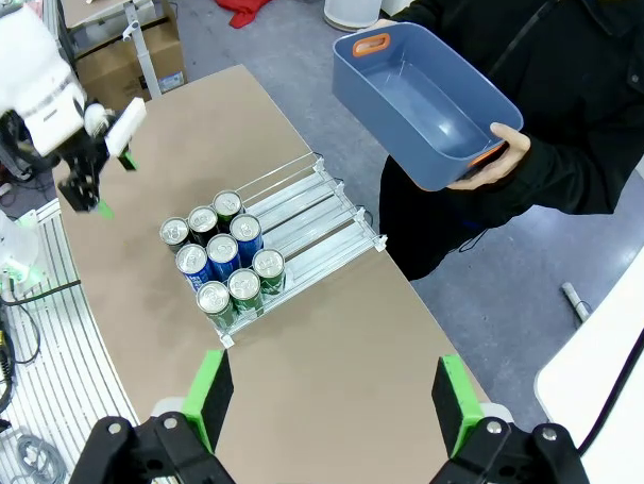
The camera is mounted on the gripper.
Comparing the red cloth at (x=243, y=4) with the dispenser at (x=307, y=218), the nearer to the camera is the dispenser.
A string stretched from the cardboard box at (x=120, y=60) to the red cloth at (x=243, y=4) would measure 1182 mm.
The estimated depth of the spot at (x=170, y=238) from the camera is 624 mm.
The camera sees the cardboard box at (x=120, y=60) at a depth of 1658 mm.
